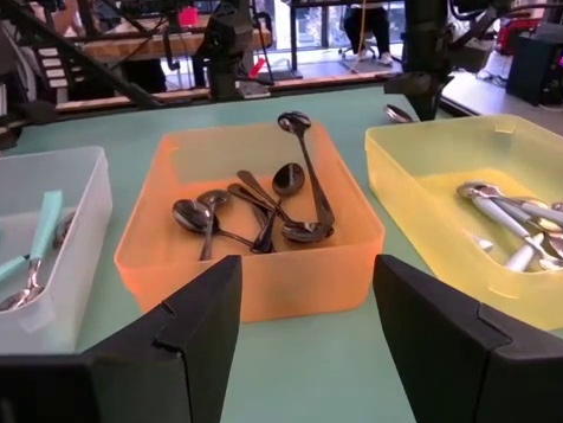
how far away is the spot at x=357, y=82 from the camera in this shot That's 90.7 cm.
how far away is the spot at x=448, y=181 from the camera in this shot That's 48.1 cm.
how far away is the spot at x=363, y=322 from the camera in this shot That's 29.8 cm.
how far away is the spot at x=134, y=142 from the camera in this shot That's 65.4 cm.
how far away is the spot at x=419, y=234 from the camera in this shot That's 35.6 cm.
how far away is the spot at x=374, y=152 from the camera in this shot That's 43.5 cm.
